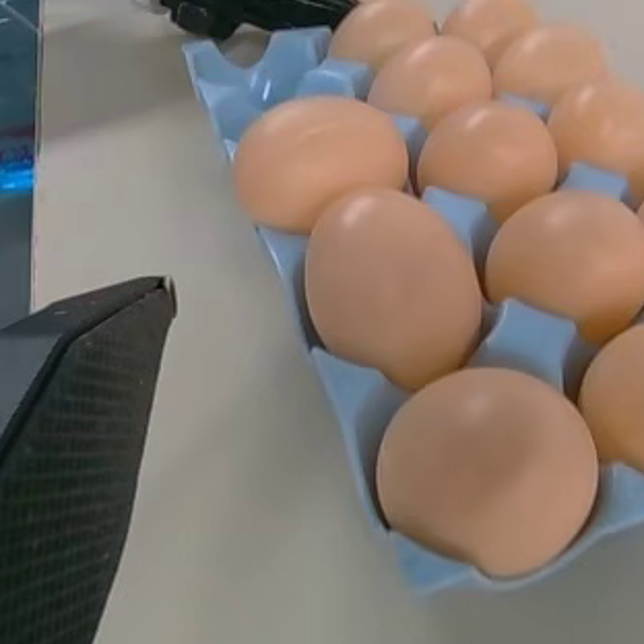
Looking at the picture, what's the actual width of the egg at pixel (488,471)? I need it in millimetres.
42 millimetres
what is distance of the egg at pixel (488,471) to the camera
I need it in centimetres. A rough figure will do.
15 centimetres
